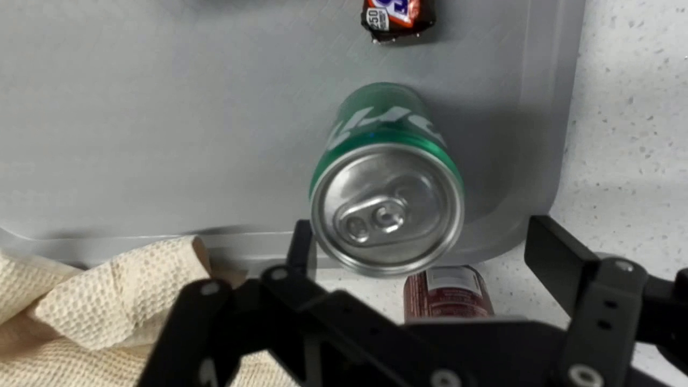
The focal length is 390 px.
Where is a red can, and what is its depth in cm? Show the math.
Position in the image: (449, 292)
Edge pixels: (403, 295), (486, 291)
Apparent size = √((486 - 403)² + (295 - 291)²) = 83 px
Physical size ≈ 5.3 cm
Distance from the camera = focal length × physical size / apparent size = 390 × 5.3 / 83 = 24.9 cm
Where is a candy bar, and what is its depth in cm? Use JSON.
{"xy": [398, 19], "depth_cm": 18.1}
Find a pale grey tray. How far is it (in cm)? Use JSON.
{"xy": [162, 135], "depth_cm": 24.8}
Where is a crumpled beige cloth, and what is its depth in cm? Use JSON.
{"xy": [129, 301], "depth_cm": 23.9}
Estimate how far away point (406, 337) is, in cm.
7.9
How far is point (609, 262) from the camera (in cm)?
11.5
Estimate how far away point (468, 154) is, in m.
0.233
